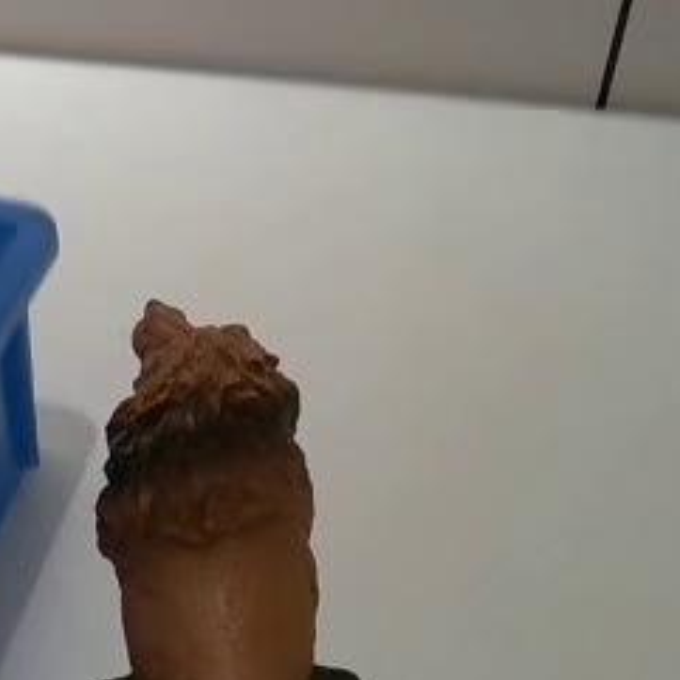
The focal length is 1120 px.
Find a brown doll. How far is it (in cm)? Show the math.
Pixel: (210, 551)
Edges: (122, 620), (317, 620)
Apparent size = 317 − 122 = 195 px
Real size ≈ 2.9 cm
Distance from the camera = focal length × real size / apparent size = 1120 × 2.9 / 195 = 16.7 cm
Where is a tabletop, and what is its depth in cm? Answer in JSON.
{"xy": [650, 455], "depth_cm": 32.6}
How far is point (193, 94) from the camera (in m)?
0.491
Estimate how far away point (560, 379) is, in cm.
35.2
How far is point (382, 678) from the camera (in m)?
0.264
